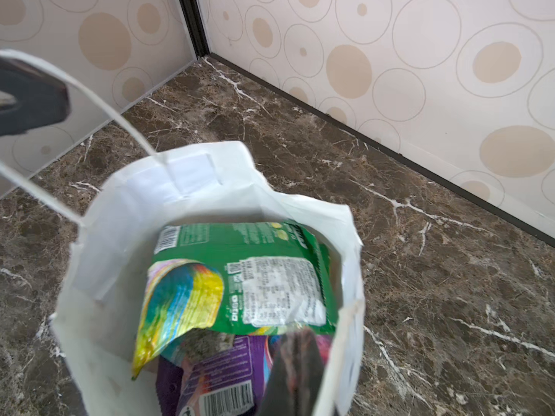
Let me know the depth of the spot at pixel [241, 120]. 59.1 centimeters
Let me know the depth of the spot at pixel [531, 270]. 41.5 centimeters
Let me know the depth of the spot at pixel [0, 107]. 11.7 centimeters
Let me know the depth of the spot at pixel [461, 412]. 33.8 centimeters
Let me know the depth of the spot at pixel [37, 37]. 48.4 centimeters
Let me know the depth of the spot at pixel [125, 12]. 56.4 centimeters
